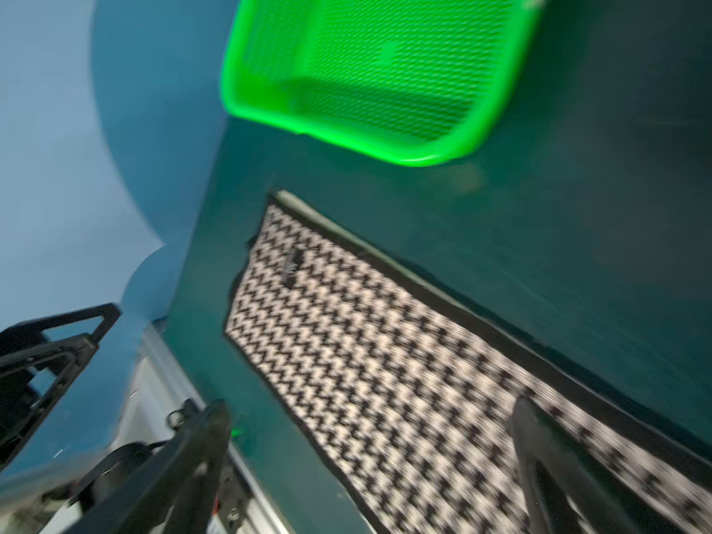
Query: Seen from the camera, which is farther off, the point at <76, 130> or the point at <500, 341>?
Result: The point at <76, 130>
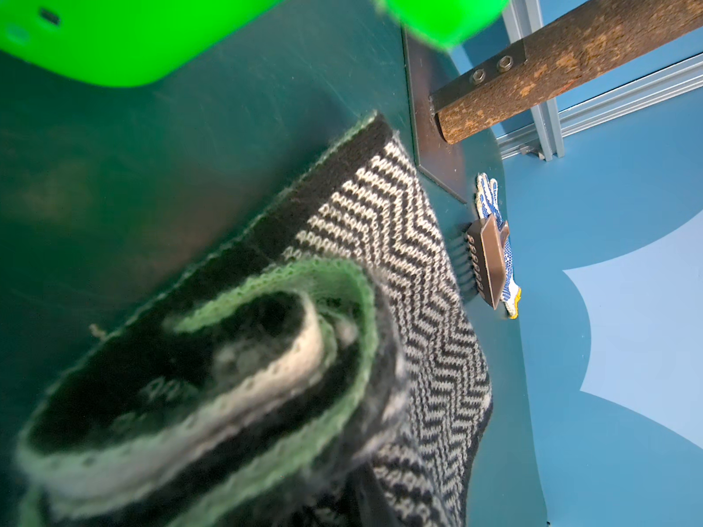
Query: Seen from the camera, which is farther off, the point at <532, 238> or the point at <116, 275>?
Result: The point at <532, 238>
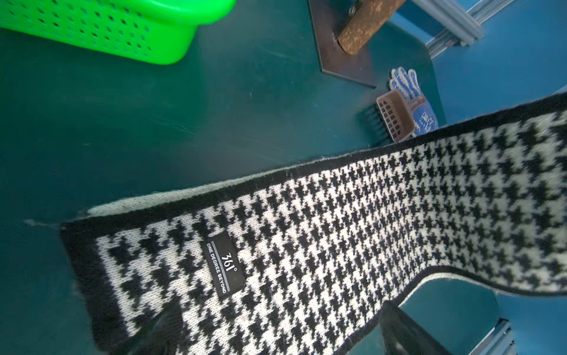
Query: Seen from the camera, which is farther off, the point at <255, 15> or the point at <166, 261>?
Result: The point at <255, 15>
